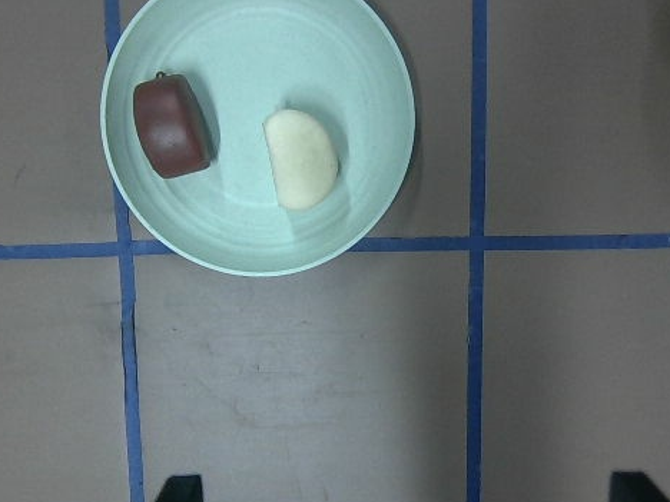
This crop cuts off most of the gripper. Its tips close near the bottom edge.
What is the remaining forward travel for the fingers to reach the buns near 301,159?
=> approx. 257mm
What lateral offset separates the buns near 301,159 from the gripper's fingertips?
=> 43mm to the left
